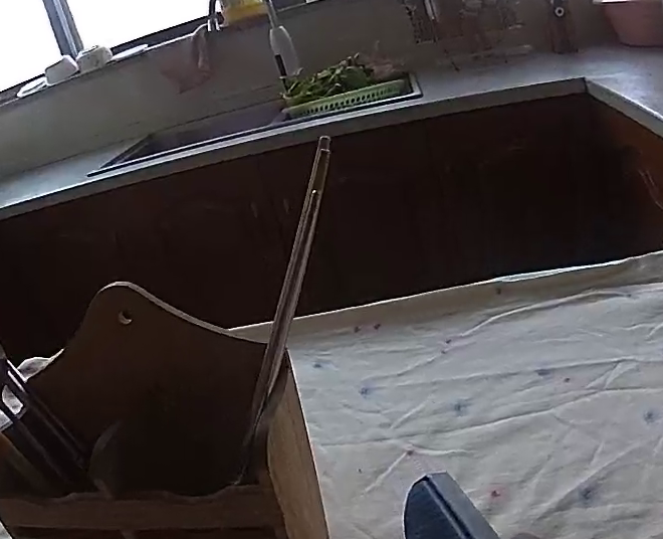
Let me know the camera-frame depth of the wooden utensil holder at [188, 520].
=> It's 0.238 m away.
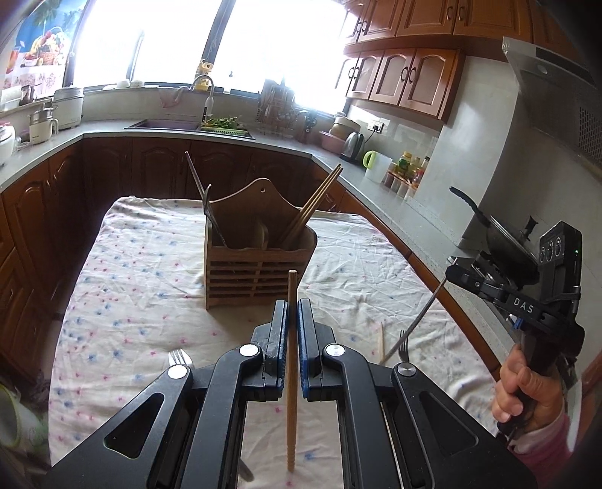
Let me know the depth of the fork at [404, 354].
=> It's 0.344 m away.
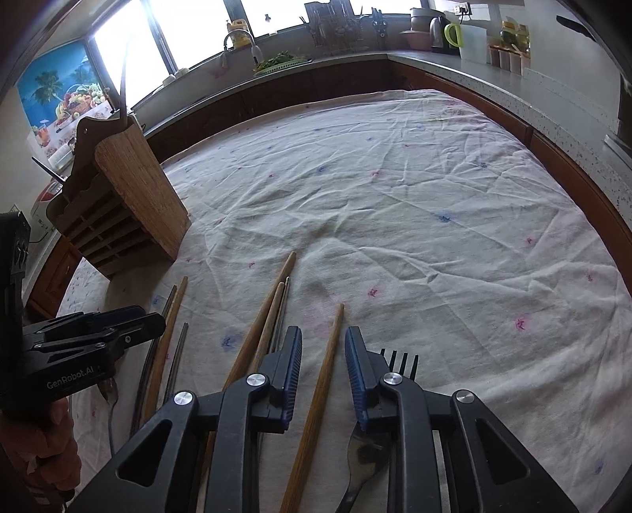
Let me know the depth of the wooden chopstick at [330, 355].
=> It's 0.123 m away.
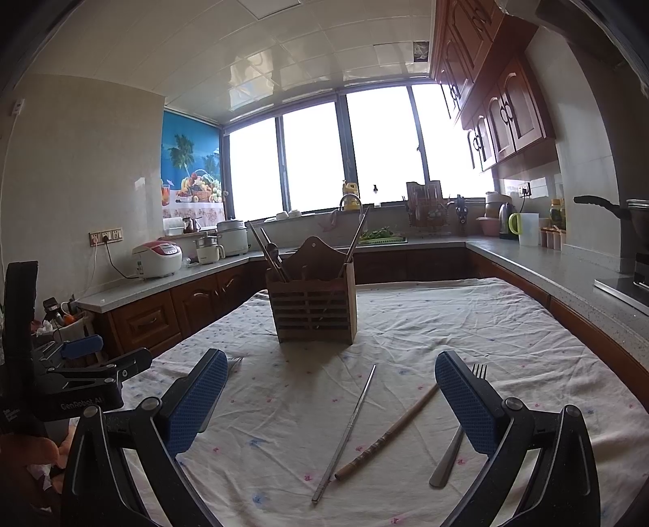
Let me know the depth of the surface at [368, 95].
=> It's 1.857 m away.
